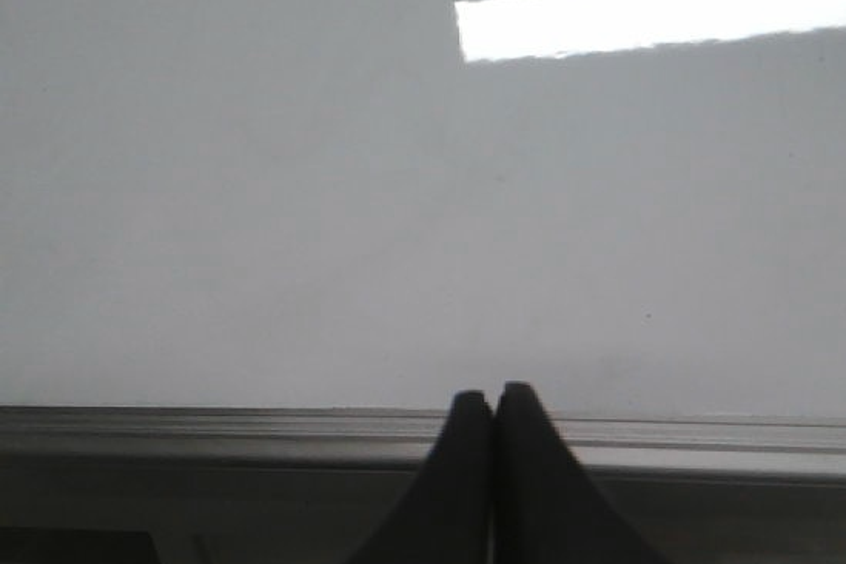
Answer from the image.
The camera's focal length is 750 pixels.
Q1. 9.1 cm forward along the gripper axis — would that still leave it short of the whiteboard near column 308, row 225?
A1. Yes.

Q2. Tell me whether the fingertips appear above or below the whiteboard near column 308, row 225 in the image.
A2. Below.

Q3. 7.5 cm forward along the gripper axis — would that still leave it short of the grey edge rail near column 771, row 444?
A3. Yes.

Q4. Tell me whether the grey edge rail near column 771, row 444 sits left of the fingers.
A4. No.

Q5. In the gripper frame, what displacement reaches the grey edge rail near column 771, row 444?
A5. 9.0 cm to the right, 7.9 cm down, 10.9 cm forward.

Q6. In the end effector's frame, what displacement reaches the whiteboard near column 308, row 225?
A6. 7.2 cm to the left, 2.7 cm down, 17.7 cm forward.

